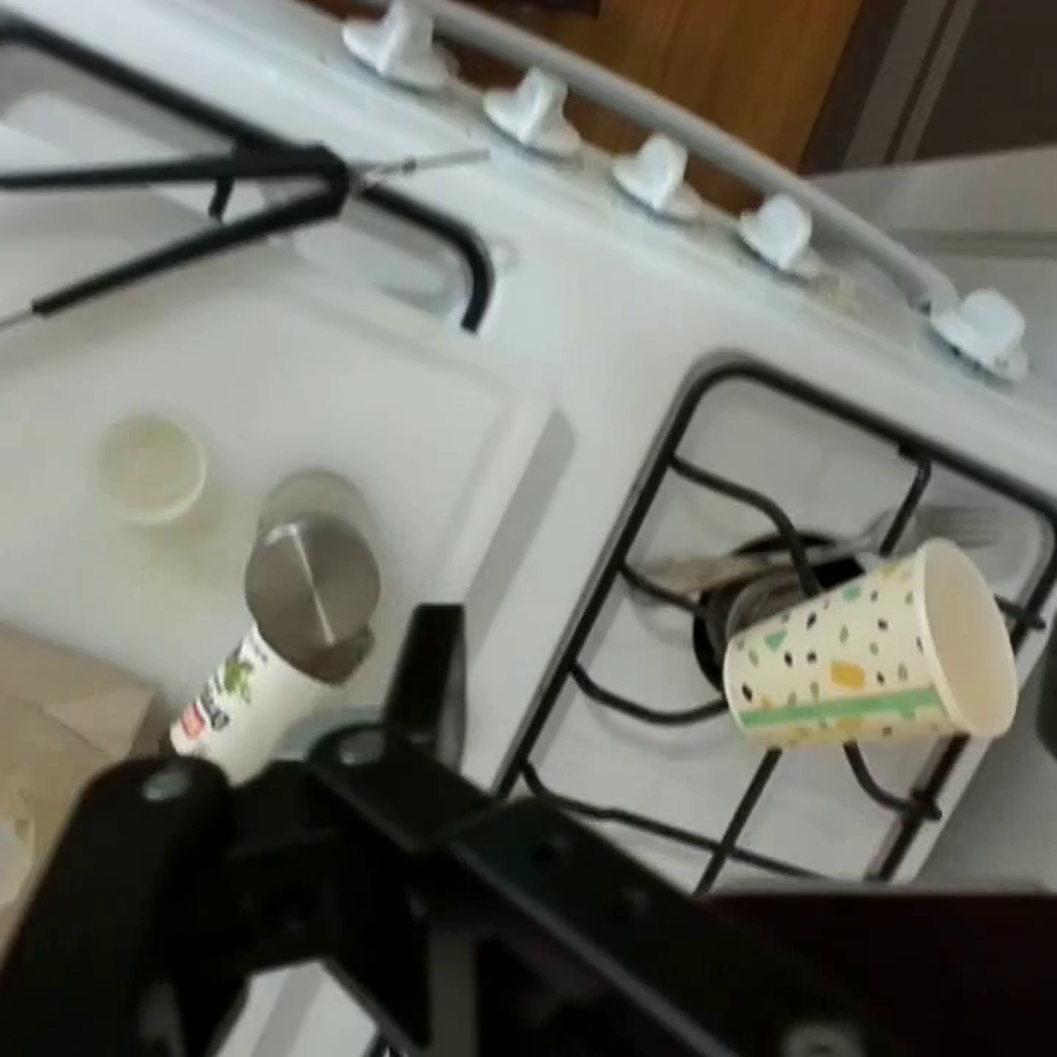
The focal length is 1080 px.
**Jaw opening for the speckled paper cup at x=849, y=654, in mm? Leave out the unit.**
74

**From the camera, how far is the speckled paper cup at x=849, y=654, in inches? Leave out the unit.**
18.2

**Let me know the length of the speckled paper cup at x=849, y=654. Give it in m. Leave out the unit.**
0.128

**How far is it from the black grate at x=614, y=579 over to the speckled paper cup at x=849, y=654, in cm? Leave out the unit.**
12.0

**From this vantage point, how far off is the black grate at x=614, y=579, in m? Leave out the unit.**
0.526

